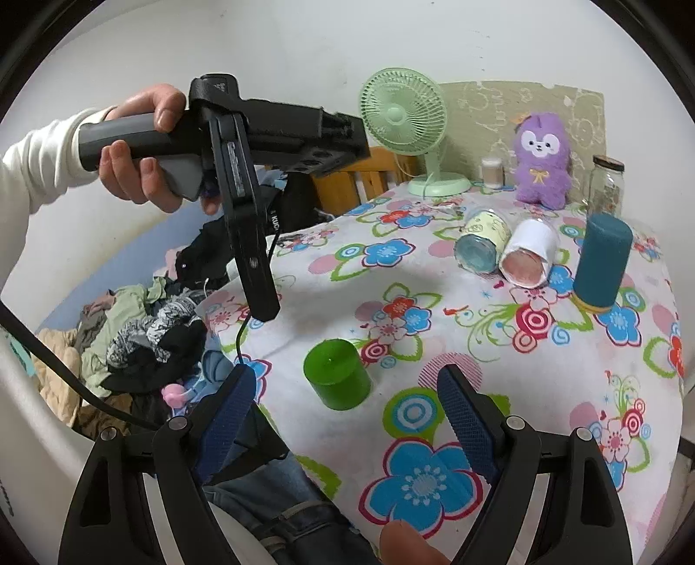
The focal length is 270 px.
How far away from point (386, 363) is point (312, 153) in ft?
0.658

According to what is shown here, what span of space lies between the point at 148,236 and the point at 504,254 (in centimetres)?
144.6

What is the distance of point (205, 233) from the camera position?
113.9cm

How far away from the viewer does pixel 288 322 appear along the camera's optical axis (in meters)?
0.350

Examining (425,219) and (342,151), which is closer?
(342,151)

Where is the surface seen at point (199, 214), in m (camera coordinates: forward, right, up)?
(1.200, -0.766, 0.428)

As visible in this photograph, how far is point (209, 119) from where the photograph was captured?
0.108 m

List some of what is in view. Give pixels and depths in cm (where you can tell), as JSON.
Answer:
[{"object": "teal cup", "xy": [602, 263]}, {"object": "green cup", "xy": [337, 374], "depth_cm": 20.9}, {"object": "white cup", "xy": [528, 254], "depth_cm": 25.7}, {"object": "flowered tablecloth", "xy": [435, 313], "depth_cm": 29.5}, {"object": "green fan", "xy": [404, 113], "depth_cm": 45.6}, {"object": "patterned cup", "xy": [482, 246], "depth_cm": 29.7}]

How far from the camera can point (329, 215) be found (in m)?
1.172

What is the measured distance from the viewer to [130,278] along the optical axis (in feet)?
3.448

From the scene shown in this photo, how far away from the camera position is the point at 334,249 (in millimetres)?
484

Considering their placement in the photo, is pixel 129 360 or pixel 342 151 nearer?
pixel 342 151

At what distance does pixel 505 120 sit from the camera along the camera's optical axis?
45.6 centimetres

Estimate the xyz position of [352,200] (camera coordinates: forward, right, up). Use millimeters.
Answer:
(1035, 27, 392)

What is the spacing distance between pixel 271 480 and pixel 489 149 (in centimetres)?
84.2

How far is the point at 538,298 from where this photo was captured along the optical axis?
262 millimetres

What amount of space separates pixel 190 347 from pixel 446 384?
2.816 feet

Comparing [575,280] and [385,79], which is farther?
[385,79]
